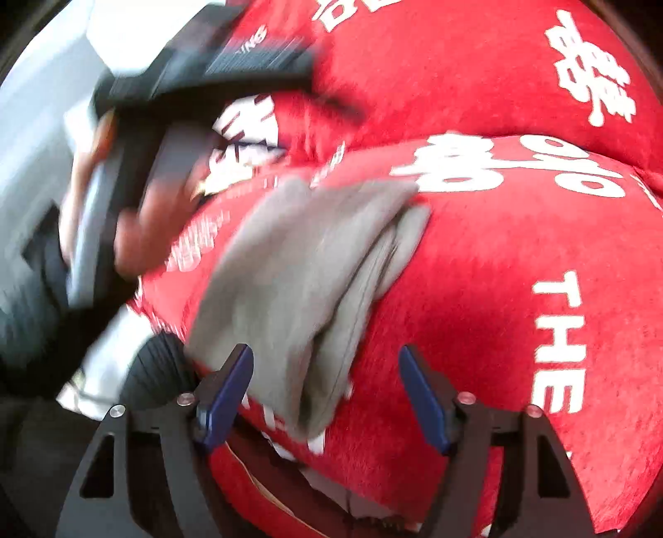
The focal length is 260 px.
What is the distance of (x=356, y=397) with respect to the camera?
0.18 meters

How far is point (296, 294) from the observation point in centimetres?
19.6

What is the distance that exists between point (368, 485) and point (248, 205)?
0.58 metres

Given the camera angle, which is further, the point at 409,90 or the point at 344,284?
the point at 409,90

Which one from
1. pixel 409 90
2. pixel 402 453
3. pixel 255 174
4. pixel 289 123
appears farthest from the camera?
pixel 255 174

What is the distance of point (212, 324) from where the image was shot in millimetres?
249

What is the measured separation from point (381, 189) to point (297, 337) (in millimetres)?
172

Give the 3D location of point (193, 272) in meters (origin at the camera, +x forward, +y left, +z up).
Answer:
(0.486, 0.279, 0.018)

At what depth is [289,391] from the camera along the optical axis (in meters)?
0.16

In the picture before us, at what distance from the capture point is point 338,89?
0.42 m

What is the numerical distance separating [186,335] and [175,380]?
9.0cm

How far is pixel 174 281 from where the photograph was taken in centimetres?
51.8

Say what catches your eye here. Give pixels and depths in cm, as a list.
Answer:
- red cushion [476, 289]: 17.2 cm

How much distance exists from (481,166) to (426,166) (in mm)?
86

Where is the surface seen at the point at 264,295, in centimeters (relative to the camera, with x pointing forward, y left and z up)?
(21.9, 5.4, -1.2)

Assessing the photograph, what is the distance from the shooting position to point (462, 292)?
17.7 centimetres

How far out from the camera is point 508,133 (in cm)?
30.5
